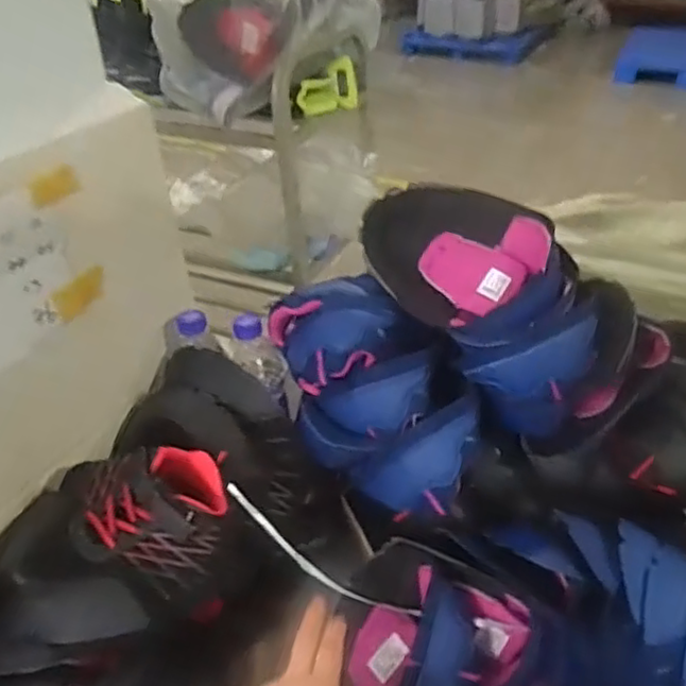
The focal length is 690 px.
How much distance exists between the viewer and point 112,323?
0.724 metres

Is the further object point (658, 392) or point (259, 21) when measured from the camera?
point (259, 21)

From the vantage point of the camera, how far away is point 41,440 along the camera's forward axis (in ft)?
2.269

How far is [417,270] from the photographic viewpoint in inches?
28.92

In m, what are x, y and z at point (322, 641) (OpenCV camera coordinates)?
(-0.014, 0.226, 0.538)

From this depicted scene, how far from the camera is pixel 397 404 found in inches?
27.63

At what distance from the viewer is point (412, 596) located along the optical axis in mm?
631

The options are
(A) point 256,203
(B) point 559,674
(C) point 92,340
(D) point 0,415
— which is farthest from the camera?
(A) point 256,203

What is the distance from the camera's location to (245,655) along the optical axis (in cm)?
83.5

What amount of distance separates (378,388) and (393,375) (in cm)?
2.0

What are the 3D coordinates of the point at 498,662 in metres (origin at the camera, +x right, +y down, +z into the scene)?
(0.139, 0.283, 0.616)

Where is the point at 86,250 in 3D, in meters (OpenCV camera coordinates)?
(-0.238, -0.088, 0.671)

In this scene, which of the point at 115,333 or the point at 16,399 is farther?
the point at 115,333

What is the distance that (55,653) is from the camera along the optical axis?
0.573 metres

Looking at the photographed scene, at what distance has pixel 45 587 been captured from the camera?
590 millimetres

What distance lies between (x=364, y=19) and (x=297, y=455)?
31.48 inches

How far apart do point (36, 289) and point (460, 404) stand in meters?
0.409

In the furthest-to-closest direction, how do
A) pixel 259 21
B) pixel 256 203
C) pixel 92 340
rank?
1. pixel 256 203
2. pixel 259 21
3. pixel 92 340

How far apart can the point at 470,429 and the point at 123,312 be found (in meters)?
0.374

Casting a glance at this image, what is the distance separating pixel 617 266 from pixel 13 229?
148.0 cm

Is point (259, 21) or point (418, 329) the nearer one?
point (418, 329)

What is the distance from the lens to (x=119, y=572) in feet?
1.941

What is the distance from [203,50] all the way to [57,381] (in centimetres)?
52.8
